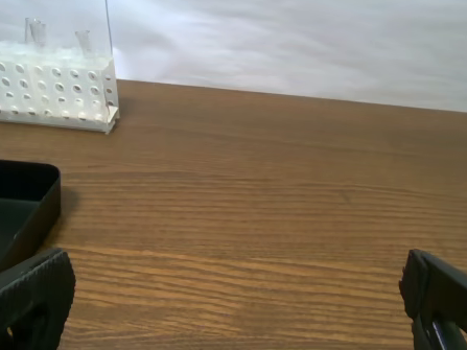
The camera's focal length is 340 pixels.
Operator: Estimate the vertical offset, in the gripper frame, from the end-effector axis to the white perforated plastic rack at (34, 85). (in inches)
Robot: Shift 1.6 in down.
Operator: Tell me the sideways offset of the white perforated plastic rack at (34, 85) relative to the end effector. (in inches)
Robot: 10.2 in left, roughly.
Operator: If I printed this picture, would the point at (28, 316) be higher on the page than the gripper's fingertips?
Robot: No.
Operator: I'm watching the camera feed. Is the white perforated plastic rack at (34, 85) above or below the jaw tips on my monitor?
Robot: In the picture, the white perforated plastic rack at (34, 85) is above the jaw tips.
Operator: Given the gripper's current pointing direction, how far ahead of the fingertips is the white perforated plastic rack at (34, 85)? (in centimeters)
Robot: Approx. 34.3 cm.
